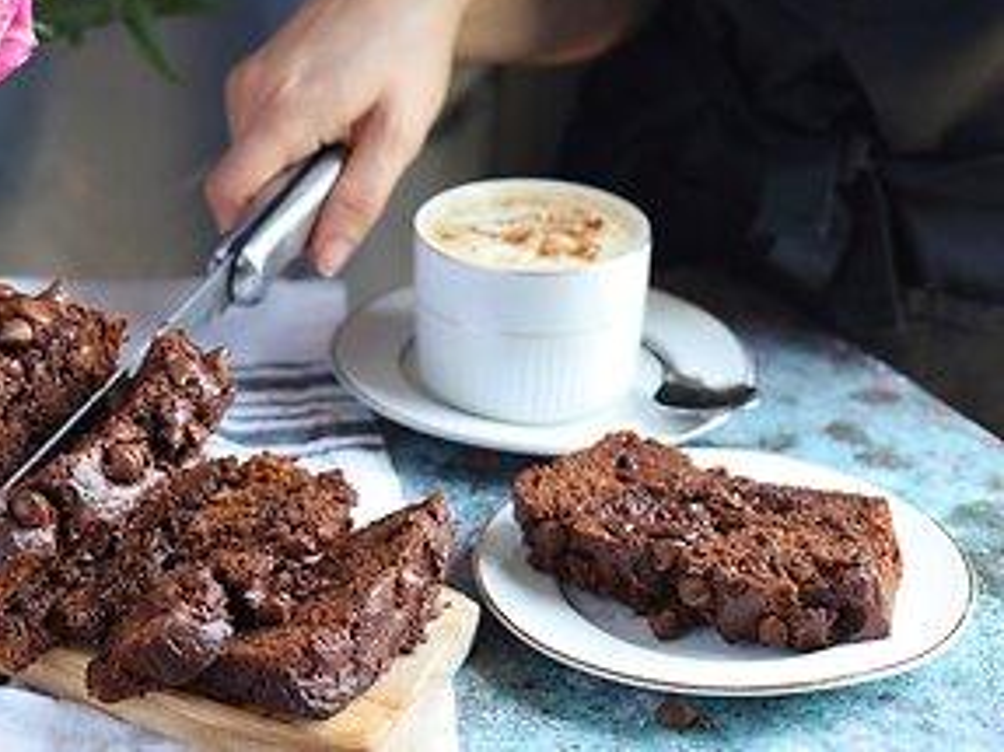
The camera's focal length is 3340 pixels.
Question: Report the depth value at the white ceramic cup at <529, 299>. (in m) No need to be exact. Return JSON.
Answer: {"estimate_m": 1.17}

Question: How far does the camera sit from the slice of chocolate cake on plate at <711, 547>? (in m) No need to be exact. Return JSON.
Answer: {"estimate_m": 1.06}

Question: Compute the real length of the slice of chocolate cake on plate at <711, 547>. (in m) No need to be exact. Return JSON.
Answer: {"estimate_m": 0.13}

